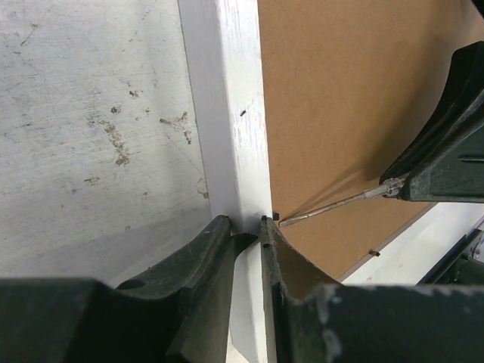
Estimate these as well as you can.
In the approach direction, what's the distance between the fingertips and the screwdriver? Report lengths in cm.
3.9
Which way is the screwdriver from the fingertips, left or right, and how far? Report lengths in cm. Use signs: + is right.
+8.2
